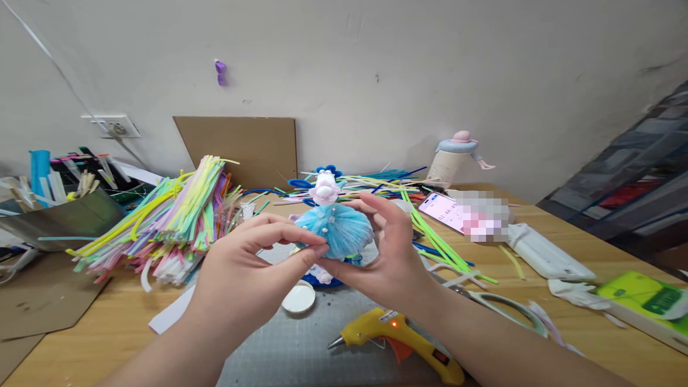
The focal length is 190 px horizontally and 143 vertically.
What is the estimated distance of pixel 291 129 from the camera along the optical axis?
0.464 meters

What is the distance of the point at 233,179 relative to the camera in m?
0.530

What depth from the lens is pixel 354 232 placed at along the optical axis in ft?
0.548

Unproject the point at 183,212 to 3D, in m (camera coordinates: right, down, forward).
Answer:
(-0.317, 0.049, 0.321)

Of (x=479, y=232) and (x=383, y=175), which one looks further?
(x=383, y=175)

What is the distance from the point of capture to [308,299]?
0.285m

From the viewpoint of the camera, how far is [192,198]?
1.148ft

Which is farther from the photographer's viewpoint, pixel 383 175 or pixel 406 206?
pixel 383 175

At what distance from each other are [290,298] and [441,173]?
1.811ft

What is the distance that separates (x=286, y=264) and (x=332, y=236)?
0.162 feet

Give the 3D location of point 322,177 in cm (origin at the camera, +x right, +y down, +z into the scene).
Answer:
(-2.4, -2.3, 20.0)

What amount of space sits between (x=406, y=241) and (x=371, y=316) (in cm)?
20.9

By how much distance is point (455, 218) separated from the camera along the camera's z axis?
1.585 ft

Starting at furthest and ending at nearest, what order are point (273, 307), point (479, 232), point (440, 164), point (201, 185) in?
1. point (440, 164)
2. point (479, 232)
3. point (201, 185)
4. point (273, 307)

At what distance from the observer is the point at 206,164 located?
0.430 meters

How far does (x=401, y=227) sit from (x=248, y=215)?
421mm

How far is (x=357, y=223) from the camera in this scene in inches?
6.89

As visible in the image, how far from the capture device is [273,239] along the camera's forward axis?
134 mm

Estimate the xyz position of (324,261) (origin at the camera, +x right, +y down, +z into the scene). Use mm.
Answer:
(-19, 83, 171)

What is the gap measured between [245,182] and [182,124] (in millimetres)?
246

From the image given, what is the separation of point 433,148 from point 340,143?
28.6 centimetres

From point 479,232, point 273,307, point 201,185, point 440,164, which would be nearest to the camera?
point 273,307

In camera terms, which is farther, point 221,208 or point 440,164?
point 440,164
